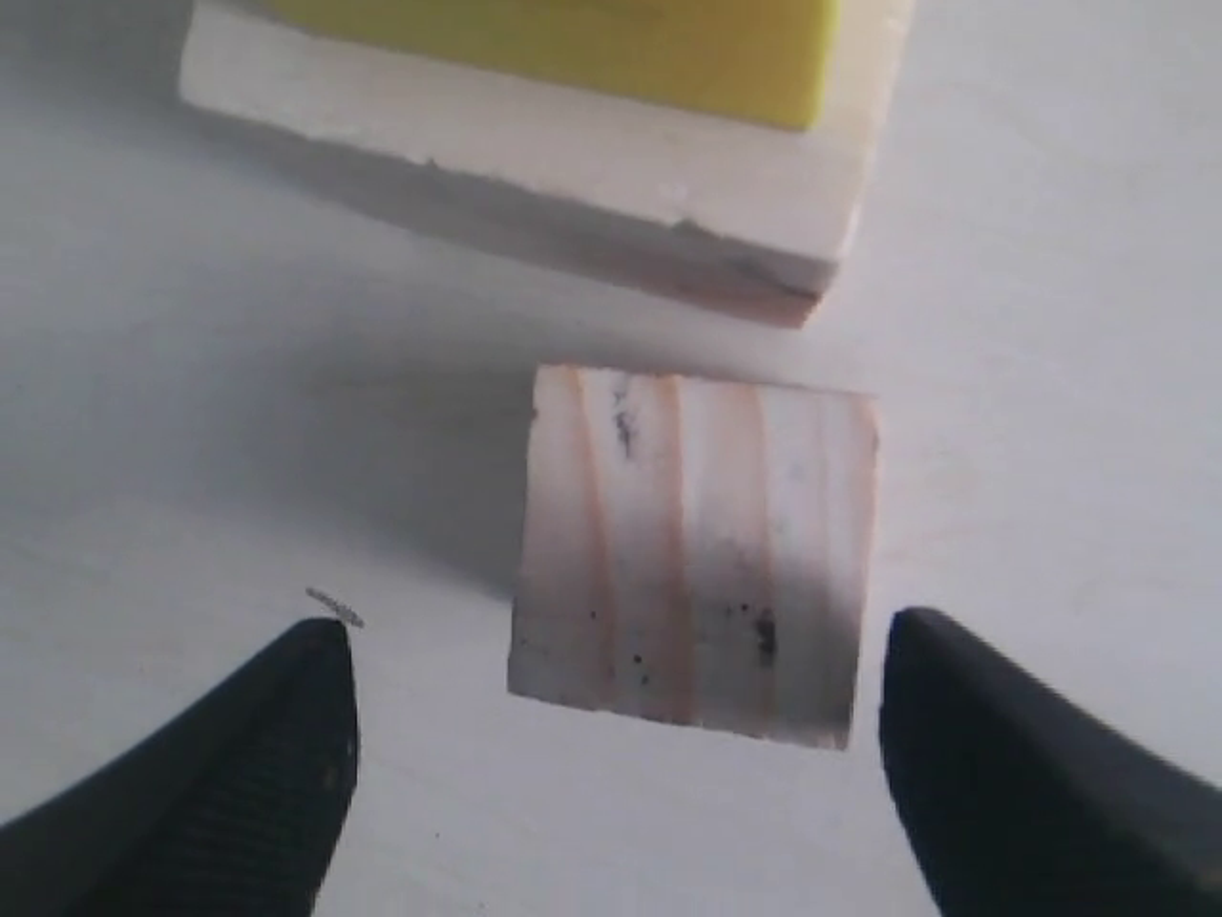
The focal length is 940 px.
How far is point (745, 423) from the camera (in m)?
0.132
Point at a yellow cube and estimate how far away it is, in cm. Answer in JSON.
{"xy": [736, 58], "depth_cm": 8.5}
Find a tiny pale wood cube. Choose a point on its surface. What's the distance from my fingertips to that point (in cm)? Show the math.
Where the fingertips would meet: pixel (620, 685), depth: about 12.0 cm
Tiny pale wood cube: pixel (701, 511), depth: about 13.3 cm
Forward = object depth - fingertip depth = 13.3 - 12.0 = 1.3 cm
Right of the fingertips: about 1.2 cm
Down from the fingertips: about -2.1 cm
Total distance = sqrt(forward^2 + right^2 + down^2) = sqrt(1.3^2 + 1.2^2 + (-2.1)^2) = 2.7 cm
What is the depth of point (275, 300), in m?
0.196
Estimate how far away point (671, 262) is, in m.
0.132
